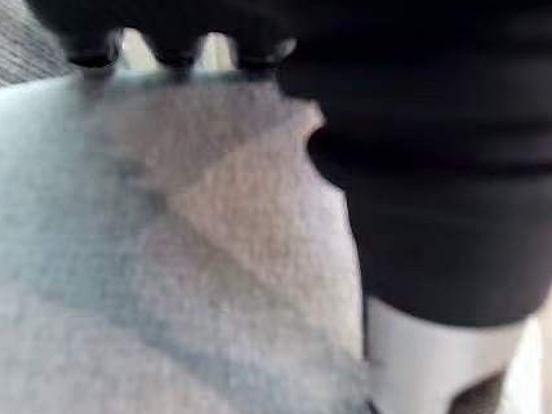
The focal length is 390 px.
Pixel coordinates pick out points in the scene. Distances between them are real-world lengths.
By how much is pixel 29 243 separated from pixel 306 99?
0.098 m

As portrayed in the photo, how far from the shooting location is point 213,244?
124 millimetres

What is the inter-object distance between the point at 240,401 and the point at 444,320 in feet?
0.215

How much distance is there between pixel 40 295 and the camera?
104 millimetres

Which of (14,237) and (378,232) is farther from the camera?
(14,237)

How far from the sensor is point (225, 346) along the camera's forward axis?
11.2cm

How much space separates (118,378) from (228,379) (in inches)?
1.20

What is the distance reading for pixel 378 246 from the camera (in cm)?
6.3

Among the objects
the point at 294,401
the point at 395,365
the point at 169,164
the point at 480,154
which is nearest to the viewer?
the point at 480,154

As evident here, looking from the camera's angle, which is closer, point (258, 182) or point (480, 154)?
point (480, 154)

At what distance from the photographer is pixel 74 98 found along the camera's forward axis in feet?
0.429

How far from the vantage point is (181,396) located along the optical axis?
0.102 m

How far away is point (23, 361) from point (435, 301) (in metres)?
0.100

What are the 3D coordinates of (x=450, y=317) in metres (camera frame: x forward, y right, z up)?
(0.064, 0.027, -0.018)

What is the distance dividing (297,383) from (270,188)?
2.41 inches

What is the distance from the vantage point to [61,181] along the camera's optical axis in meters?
0.121

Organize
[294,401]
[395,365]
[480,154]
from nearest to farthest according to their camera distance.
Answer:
[480,154] < [395,365] < [294,401]

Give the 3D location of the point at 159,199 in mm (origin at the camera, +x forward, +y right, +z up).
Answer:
(126, -39, 3)

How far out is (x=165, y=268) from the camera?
117 mm

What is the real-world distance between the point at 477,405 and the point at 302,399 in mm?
47

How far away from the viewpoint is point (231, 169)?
0.132 m

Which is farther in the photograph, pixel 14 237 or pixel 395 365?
pixel 14 237

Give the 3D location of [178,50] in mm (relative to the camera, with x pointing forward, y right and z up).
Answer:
(112, -28, 45)
